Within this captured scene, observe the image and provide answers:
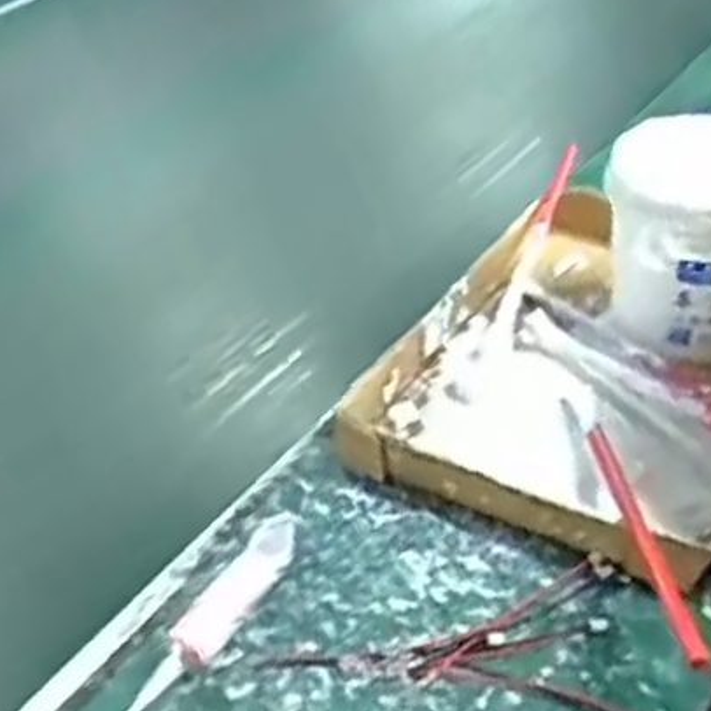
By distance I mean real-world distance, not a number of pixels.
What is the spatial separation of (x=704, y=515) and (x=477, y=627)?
16.1 cm

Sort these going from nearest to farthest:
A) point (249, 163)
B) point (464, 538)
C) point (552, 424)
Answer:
point (464, 538), point (552, 424), point (249, 163)

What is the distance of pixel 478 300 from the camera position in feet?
2.673

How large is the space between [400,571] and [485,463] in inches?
4.16

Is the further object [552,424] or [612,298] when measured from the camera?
[612,298]

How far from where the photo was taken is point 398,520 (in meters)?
0.642

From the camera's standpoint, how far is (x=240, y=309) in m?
2.143

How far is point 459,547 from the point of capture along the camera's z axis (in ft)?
2.043

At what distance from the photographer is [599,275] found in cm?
80.9

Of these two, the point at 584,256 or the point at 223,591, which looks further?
the point at 584,256

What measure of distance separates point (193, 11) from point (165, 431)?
0.771 m

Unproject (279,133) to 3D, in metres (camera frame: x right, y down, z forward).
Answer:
(-0.134, -0.391, 2.021)

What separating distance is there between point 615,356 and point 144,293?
1.517 meters

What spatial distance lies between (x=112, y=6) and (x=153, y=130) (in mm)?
223

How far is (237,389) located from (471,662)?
1562 millimetres

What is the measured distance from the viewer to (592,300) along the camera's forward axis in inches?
32.05

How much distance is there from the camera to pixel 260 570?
605 mm

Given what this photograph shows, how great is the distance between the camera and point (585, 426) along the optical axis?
0.688 metres

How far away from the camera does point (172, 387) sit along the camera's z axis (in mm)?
2164

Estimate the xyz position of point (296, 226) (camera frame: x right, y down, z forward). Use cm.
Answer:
(-10.5, -23.0, 203.7)

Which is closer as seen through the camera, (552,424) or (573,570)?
(573,570)

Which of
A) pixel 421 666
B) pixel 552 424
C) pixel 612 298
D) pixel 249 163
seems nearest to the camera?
pixel 421 666

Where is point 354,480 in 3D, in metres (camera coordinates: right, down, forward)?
(-0.001, 0.076, 0.674)
